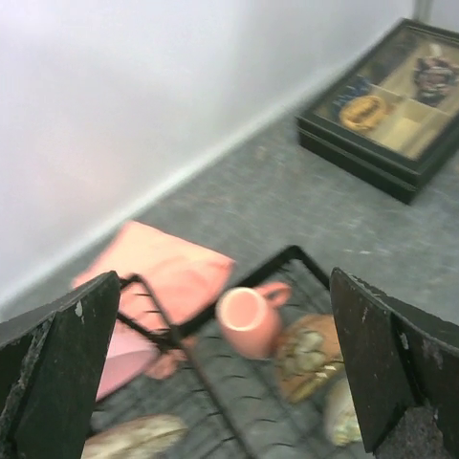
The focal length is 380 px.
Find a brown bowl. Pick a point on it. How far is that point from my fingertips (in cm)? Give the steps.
Where the fingertips would meet: at (223, 277), depth: about 14.9 cm
Brown bowl: at (309, 354), depth: about 41.9 cm
Ahead = object depth - fingertip depth = 41.9 - 14.9 = 27.0 cm
Right of the fingertips: about 9.3 cm
Down from the fingertips: about 12.0 cm
Total distance = sqrt(ahead^2 + right^2 + down^2) = sqrt(27.0^2 + 9.3^2 + 12.0^2) = 31.0 cm
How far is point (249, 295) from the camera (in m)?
0.48
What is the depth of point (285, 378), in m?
0.43
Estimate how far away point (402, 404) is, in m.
0.09
